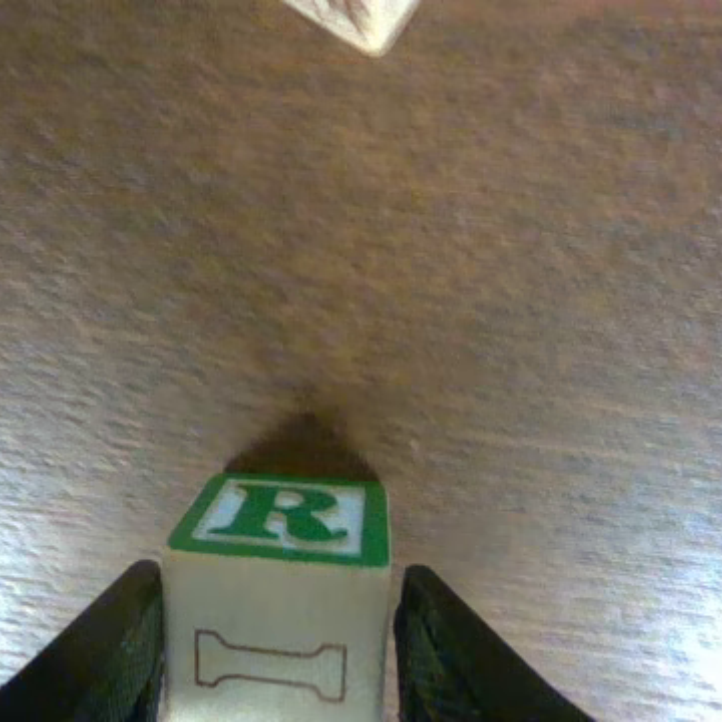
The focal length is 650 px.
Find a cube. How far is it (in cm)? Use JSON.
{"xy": [275, 558], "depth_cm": 8.2}
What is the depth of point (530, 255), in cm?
10.1
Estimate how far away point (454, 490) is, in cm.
10.9
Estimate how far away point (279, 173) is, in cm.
10.4
